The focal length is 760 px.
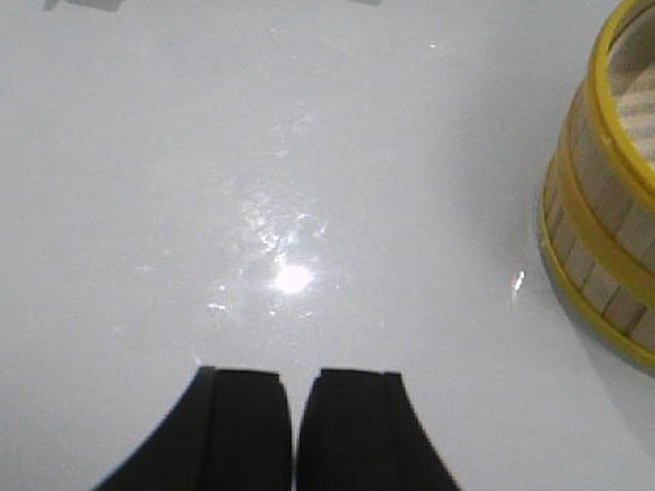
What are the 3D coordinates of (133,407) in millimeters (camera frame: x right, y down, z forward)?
(-111, 93, 433)

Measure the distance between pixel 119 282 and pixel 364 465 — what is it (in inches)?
16.13

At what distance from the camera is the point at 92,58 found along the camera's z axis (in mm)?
586

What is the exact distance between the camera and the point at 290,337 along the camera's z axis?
0.45m

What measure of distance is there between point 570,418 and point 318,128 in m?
0.25

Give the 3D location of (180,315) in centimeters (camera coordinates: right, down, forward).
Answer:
(-9.0, 4.3, 46.4)

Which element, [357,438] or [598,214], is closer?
[357,438]

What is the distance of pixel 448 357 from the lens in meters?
0.44

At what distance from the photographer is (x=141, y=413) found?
1.412 feet

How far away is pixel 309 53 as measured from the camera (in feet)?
1.90

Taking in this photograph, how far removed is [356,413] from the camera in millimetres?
103

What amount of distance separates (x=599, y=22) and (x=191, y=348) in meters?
0.39

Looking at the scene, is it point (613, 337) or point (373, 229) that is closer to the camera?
point (613, 337)

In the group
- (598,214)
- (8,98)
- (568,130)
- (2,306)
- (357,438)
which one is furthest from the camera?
(8,98)

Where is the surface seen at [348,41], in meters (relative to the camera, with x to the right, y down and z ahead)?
(0.016, -0.155, 0.585)

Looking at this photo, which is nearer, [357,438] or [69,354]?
[357,438]

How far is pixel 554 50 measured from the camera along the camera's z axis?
57.1cm

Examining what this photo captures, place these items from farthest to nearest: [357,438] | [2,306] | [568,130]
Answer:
[2,306]
[568,130]
[357,438]

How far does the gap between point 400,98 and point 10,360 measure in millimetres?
314

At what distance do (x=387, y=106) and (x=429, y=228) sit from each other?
10.7cm

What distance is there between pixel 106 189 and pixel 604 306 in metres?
0.32

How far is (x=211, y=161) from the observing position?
1.731 feet

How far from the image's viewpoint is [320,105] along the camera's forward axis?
0.55 metres
